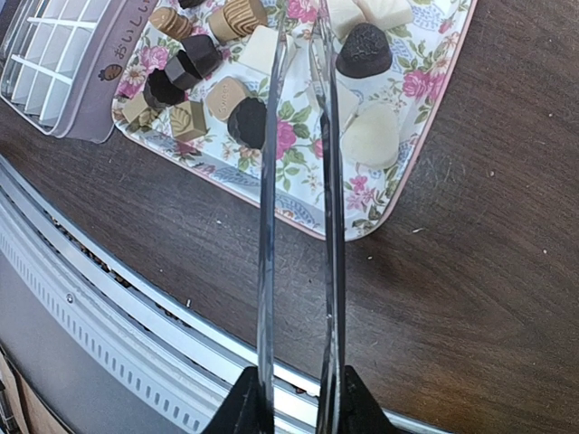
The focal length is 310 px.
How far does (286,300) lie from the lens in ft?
0.631

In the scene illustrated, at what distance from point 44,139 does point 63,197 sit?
0.082 meters

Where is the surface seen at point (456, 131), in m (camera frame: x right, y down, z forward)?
(0.095, -0.048, 0.158)

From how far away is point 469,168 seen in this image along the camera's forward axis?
0.515 feet

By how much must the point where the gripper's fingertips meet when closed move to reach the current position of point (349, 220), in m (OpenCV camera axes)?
(0.030, -0.051, 0.078)

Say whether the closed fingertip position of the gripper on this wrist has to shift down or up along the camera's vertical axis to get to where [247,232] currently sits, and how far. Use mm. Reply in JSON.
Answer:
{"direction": "up", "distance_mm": 43}

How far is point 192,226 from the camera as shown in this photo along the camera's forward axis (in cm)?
20.8

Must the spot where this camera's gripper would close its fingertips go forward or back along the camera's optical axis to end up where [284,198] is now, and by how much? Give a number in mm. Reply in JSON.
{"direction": "forward", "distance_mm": 84}

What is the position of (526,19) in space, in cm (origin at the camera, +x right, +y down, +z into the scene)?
(15.5, -13.0, 13.5)

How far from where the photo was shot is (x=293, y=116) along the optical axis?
0.177 meters

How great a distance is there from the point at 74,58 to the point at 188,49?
0.402ft

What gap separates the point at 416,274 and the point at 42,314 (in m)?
0.410

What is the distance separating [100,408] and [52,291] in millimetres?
148

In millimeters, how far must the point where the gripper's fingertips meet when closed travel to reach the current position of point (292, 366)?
115

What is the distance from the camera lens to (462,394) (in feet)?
0.535

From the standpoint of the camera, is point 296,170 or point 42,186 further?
point 42,186

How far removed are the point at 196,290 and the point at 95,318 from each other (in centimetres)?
13.4

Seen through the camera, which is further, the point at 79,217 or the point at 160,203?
the point at 79,217

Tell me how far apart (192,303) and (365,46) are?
0.205 metres

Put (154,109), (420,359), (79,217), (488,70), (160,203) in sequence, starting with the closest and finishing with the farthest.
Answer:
(488,70), (420,359), (154,109), (160,203), (79,217)

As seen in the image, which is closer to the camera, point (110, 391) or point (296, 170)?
point (296, 170)

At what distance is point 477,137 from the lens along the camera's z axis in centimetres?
15.4

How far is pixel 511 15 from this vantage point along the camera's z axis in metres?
0.138

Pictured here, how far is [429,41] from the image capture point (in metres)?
0.151

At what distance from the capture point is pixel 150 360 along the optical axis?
8.92 inches

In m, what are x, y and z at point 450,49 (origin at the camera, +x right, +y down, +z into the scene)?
(0.086, -0.090, 0.136)

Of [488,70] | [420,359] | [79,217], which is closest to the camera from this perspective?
[488,70]
